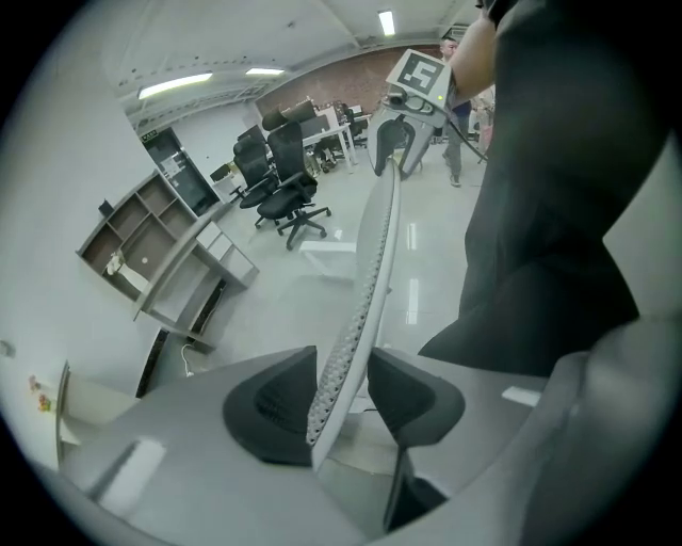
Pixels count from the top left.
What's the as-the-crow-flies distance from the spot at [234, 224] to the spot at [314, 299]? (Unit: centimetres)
264.9 centimetres.
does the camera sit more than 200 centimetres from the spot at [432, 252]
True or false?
False.
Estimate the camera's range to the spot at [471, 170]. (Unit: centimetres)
173.9 centimetres.
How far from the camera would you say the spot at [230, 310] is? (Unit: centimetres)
135.9 centimetres.
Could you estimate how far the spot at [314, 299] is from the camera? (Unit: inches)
46.7 inches.
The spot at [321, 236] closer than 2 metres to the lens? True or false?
True.
